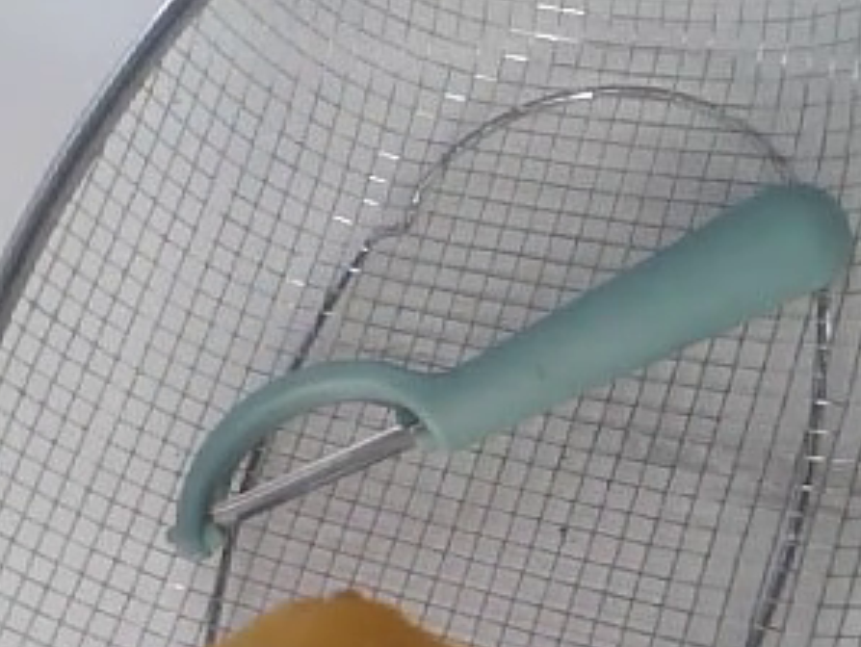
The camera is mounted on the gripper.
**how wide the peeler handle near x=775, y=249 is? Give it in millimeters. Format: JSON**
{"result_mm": 20}

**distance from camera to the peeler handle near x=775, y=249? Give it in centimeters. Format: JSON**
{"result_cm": 29.8}

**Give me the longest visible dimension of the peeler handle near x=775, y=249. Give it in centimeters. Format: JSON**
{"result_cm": 10.1}

